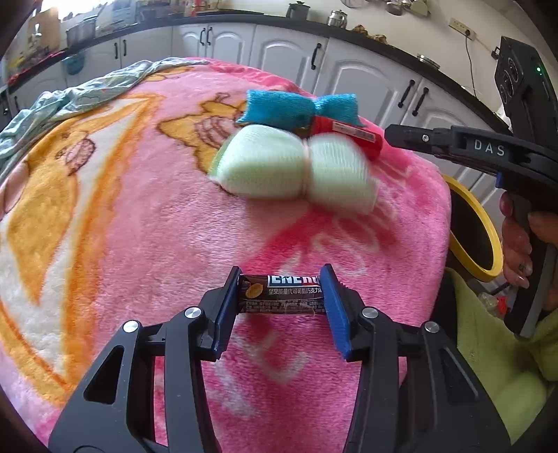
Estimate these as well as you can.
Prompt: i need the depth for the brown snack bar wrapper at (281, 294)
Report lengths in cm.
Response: Close to 11.0 cm.

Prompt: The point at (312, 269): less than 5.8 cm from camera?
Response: no

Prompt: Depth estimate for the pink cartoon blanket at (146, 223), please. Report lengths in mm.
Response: Maybe 136 mm.

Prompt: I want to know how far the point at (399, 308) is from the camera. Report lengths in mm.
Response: The camera is 133 mm from the point at (399, 308).

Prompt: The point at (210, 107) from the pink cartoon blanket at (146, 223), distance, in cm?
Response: Around 20.3 cm.

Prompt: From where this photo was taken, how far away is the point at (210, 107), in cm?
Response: 26.0 cm.

